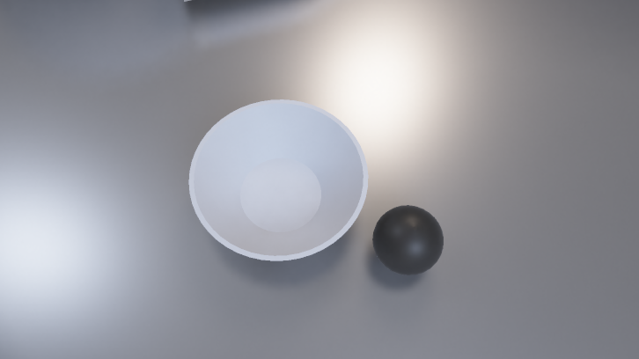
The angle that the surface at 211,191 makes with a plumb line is 39 deg.
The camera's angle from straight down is 26 deg.
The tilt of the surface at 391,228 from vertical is 52 deg.
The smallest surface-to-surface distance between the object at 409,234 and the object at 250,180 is 1.4 centimetres.
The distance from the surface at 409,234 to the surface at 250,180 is 11.8 centimetres.
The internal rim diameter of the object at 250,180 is 10.6 centimetres.
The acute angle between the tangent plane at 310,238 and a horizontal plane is 51 deg.
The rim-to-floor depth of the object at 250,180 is 3.1 centimetres.
